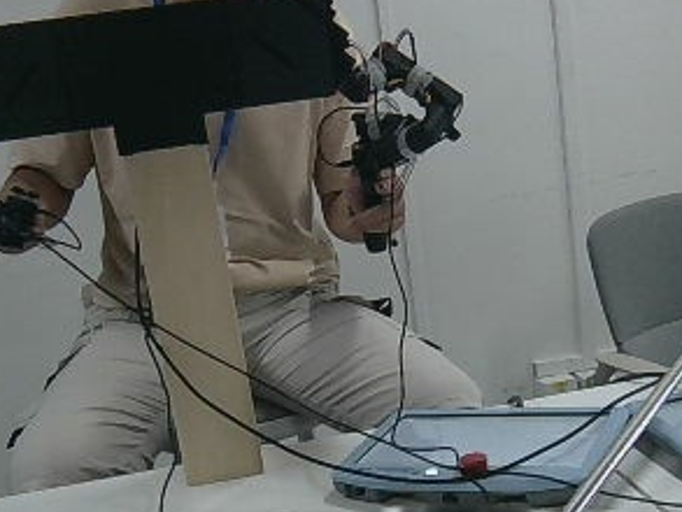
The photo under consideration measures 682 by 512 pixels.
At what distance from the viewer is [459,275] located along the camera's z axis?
269.4 cm

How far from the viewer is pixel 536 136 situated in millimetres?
2679

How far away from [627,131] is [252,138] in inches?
51.72

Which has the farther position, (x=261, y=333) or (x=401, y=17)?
(x=401, y=17)

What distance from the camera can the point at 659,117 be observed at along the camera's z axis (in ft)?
8.951

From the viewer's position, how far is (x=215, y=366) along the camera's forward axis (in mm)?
1260

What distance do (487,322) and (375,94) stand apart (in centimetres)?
150.5

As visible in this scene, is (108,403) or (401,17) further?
(401,17)

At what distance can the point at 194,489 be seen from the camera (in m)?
1.263

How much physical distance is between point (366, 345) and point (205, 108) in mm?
499

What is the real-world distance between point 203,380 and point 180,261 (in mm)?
140

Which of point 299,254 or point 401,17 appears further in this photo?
point 401,17

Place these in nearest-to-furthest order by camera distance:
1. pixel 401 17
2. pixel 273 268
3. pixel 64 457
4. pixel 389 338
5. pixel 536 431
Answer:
pixel 536 431
pixel 64 457
pixel 389 338
pixel 273 268
pixel 401 17

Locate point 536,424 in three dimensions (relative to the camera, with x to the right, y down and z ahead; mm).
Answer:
(225, 193, 1224)

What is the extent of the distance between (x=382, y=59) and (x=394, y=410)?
42.8 cm

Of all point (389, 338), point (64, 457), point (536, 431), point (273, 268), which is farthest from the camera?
point (273, 268)

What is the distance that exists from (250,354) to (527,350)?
49.12 inches

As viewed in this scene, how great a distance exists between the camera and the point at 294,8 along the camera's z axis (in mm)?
1224

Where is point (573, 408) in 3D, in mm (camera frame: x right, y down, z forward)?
(275, 179, 1259)

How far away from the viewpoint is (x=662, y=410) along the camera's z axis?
1224 mm

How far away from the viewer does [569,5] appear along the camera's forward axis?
2646 mm

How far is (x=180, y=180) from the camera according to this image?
1.237 m

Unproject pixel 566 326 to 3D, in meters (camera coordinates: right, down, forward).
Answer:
(0.580, 0.182, 2.762)
